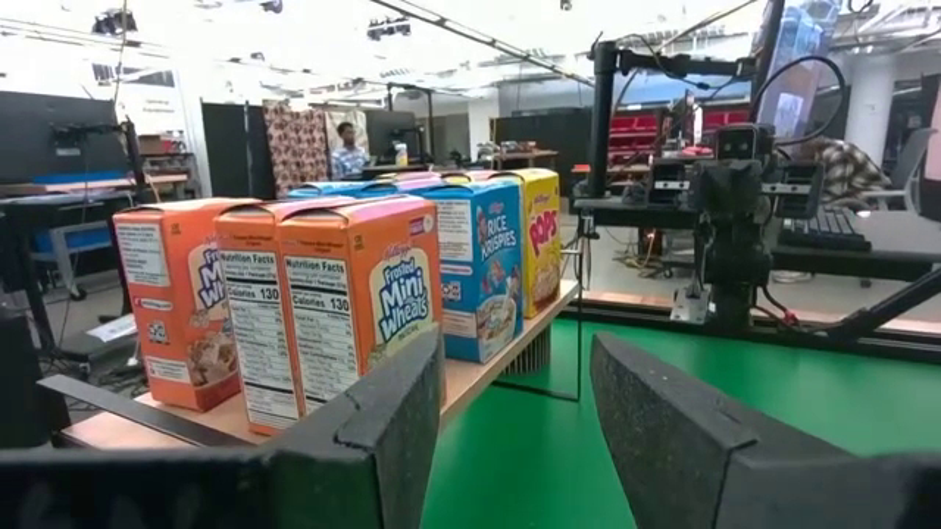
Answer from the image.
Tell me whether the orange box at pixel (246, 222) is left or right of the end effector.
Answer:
My answer: left.
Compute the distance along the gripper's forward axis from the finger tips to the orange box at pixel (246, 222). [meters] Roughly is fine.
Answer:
Approx. 0.12 meters.
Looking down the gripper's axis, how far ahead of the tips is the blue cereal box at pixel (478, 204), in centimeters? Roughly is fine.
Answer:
It's 21 centimeters.
